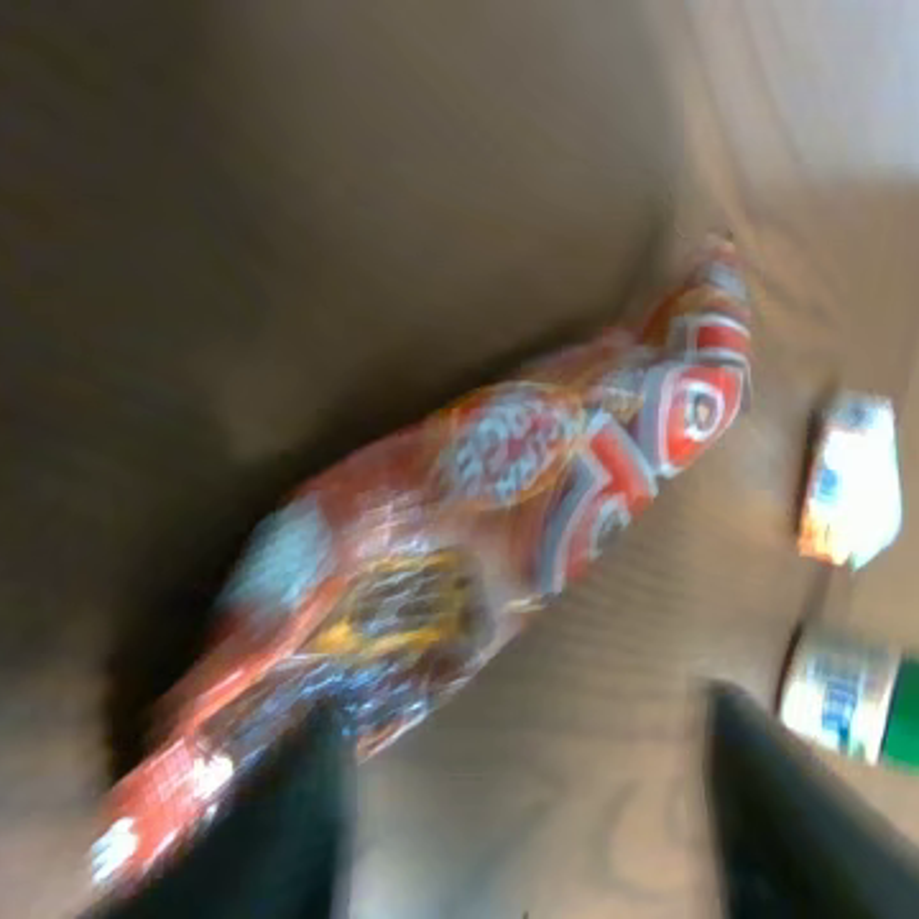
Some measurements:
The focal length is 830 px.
Tell me how much farther the gripper must advance to line up with the green-capped bottle.
Options: 30 cm | 16 cm
Answer: 30 cm
quick check: the green-capped bottle left or right of the tool tip
Options: left | right
Answer: right
how much sideways and how much vertical for the gripper to target the wrapper
Answer in cm. Roughly is fine.
Answer: 1 cm to the left, then 1 cm up
How far does the TCP still need to travel forward to reach the level of the wrapper?
Options: 7 cm | 4 cm
Answer: 4 cm
